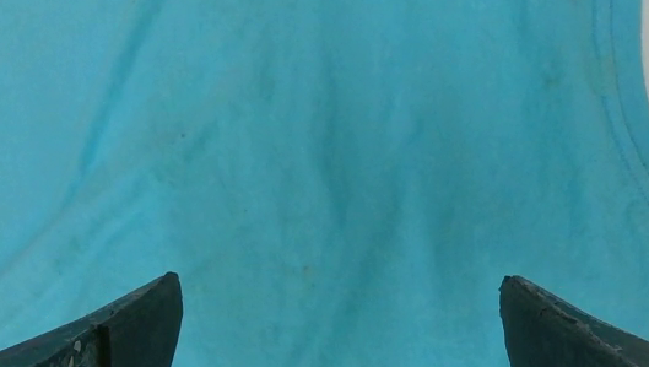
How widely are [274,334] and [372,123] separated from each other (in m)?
0.12

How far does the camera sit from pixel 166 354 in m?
0.14

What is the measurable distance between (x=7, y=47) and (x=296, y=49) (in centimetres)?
18.0

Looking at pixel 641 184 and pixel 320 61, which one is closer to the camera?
pixel 641 184

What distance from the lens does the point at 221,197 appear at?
0.943ft

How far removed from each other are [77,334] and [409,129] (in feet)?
0.63

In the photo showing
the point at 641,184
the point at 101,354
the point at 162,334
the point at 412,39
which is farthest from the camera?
the point at 412,39

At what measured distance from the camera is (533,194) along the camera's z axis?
24.6 centimetres

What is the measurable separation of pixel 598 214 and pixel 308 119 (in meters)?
0.15

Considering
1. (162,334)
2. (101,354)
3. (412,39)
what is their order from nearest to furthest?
1. (101,354)
2. (162,334)
3. (412,39)

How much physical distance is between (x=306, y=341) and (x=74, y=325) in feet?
0.60

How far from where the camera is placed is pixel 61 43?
0.32m

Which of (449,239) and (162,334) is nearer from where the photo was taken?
(162,334)

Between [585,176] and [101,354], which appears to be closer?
[101,354]

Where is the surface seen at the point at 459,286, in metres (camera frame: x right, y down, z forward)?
(0.066, 0.050, 0.252)

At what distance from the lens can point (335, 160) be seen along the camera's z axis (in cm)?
27.2

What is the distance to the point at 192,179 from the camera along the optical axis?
293mm

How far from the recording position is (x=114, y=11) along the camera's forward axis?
0.31 meters

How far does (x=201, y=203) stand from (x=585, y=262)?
7.73 inches

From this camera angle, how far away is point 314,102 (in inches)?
10.86

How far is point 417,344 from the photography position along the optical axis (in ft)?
0.84

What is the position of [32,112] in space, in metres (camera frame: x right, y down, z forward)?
(-0.171, -0.041, 0.322)

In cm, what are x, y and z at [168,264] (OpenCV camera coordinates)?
(-8.5, 4.5, 29.3)
